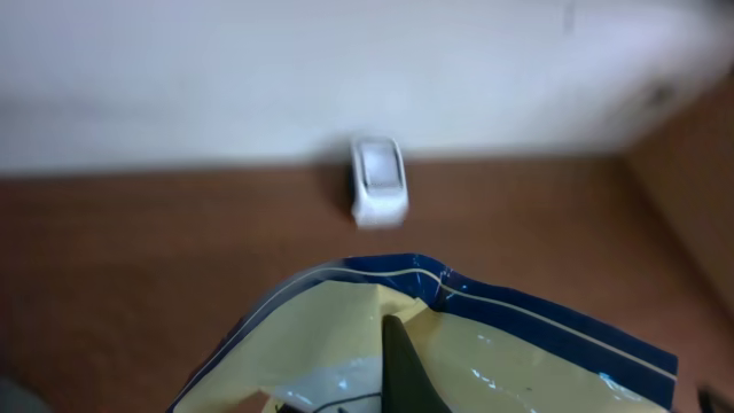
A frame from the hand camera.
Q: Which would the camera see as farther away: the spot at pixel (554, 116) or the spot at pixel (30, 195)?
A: spot at pixel (554, 116)
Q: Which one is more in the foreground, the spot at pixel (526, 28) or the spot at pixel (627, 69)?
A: spot at pixel (526, 28)
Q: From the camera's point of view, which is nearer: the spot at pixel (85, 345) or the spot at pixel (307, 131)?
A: spot at pixel (85, 345)
